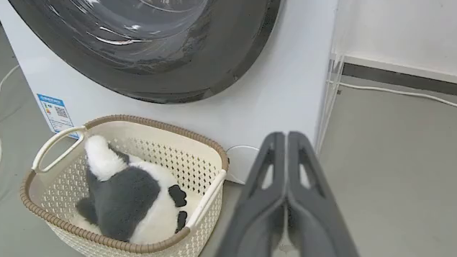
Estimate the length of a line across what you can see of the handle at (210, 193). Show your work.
Physical size ≈ 10.1 cm
Endpoints: (188, 228), (225, 172)
Size in pixels = √((225 - 188)² + (228 - 172)²) = 67 px
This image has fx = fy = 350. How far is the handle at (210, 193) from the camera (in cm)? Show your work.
Distance from the camera = focal length × physical size / size in pixels = 350 × 10.1 / 67 = 52.8 cm
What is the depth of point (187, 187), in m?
0.703
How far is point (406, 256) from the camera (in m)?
0.640
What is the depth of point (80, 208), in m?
0.648
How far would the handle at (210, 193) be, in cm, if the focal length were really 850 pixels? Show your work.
Distance from the camera = focal length × physical size / size in pixels = 850 × 10.1 / 67 = 128.1 cm
